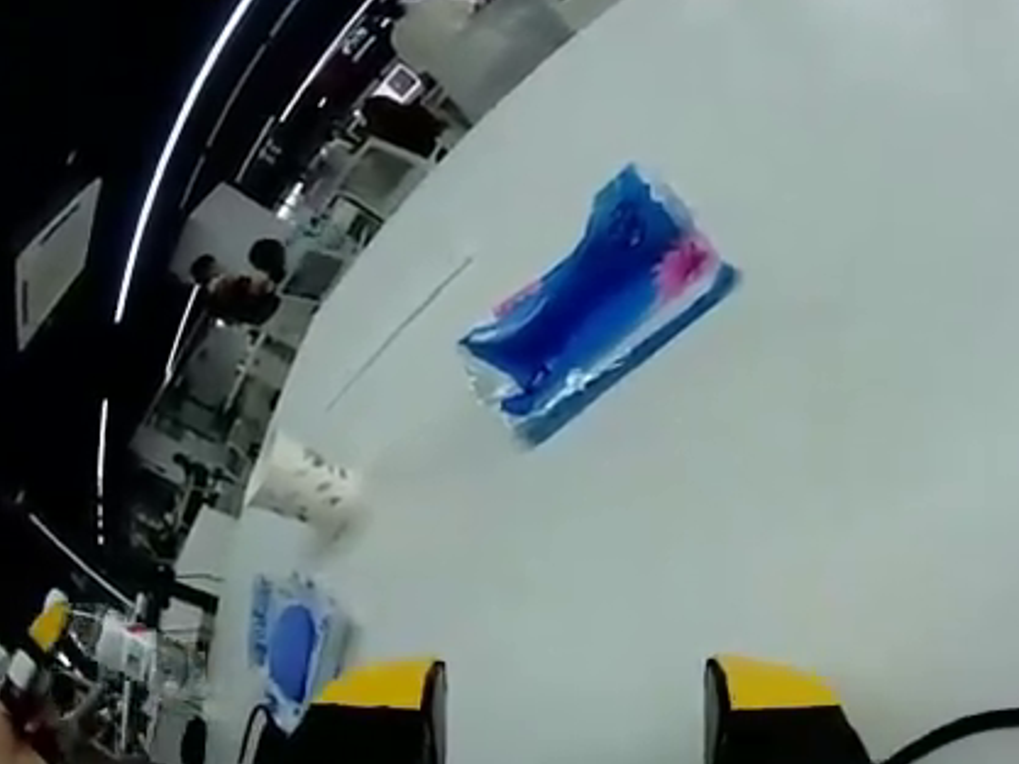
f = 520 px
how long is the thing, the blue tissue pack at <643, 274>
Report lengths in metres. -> about 0.134m
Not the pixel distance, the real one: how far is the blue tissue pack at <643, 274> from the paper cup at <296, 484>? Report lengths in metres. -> about 0.289m
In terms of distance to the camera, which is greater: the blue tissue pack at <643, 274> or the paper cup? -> the paper cup
